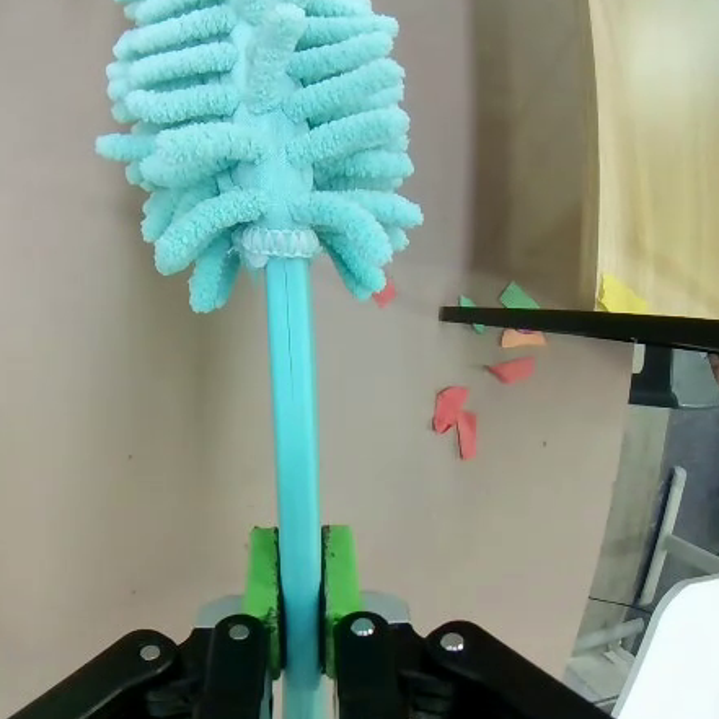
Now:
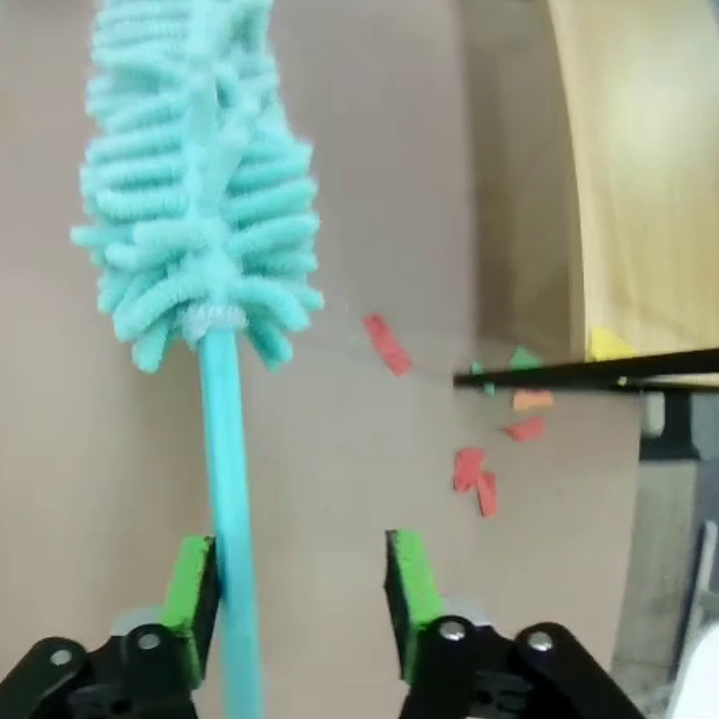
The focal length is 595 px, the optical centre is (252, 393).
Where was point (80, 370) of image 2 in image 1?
[30, 288]
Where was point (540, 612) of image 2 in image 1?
[514, 563]
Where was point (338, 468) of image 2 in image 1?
hidden
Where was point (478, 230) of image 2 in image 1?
[475, 152]
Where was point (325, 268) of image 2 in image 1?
hidden
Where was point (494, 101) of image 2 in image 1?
[501, 18]
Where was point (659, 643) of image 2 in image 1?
[620, 584]
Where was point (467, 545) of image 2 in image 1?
[442, 490]
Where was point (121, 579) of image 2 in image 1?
[73, 515]
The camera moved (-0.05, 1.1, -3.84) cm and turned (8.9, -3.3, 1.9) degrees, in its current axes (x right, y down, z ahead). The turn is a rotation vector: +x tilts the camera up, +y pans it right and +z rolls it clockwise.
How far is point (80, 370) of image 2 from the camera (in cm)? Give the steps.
Match in image 1: (30, 288)
Lens distortion: too large to triangulate
Depth by eye ≈ 42.9 cm
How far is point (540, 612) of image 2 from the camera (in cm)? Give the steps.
Match in image 1: (514, 563)
Lens distortion: too large to triangulate
Depth by eye ≈ 42.5 cm
